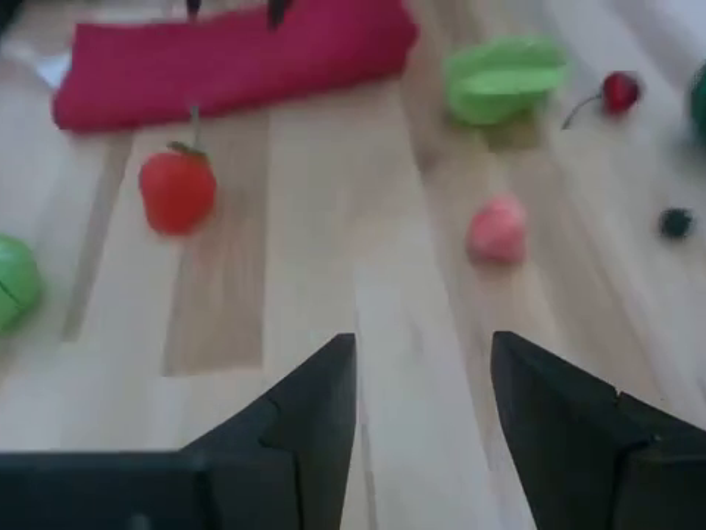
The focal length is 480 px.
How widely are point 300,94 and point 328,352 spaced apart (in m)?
0.27

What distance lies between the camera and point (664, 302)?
209mm

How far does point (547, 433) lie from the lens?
76 millimetres

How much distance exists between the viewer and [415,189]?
268 mm

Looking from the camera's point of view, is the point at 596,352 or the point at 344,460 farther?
the point at 596,352

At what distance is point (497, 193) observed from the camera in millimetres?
259

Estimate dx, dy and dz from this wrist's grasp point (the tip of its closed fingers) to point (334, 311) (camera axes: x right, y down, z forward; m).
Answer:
(-0.025, 0.002, 0.118)

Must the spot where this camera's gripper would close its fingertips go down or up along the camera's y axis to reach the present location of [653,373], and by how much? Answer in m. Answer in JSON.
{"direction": "down", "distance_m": 0.026}

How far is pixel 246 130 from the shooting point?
31.5cm

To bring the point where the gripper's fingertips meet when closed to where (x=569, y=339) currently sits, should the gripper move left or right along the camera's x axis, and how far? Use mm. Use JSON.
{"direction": "right", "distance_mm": 78}

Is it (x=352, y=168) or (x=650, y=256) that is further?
(x=352, y=168)

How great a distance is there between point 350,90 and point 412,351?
0.655 feet

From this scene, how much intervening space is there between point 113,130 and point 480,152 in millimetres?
241

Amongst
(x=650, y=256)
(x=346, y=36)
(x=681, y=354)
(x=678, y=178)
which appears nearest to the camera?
(x=681, y=354)

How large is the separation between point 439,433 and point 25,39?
46.4 cm

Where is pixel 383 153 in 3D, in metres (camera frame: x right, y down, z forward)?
(0.019, -0.067, 0.288)

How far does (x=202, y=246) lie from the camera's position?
259 mm

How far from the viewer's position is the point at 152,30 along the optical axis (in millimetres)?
370

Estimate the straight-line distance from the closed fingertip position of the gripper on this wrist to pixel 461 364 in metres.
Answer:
0.10

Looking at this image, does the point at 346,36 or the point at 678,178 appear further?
the point at 346,36

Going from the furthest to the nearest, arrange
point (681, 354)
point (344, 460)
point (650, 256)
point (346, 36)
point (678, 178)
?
point (346, 36), point (678, 178), point (650, 256), point (681, 354), point (344, 460)

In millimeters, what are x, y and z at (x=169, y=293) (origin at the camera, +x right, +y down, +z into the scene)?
(-90, 14, 243)

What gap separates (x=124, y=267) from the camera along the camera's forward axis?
0.26 m

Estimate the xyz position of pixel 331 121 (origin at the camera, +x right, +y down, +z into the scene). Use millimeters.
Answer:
(-13, -93, 311)

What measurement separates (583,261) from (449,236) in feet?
0.22

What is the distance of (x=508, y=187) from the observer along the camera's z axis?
0.26m

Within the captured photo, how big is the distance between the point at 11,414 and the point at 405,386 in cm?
17.0
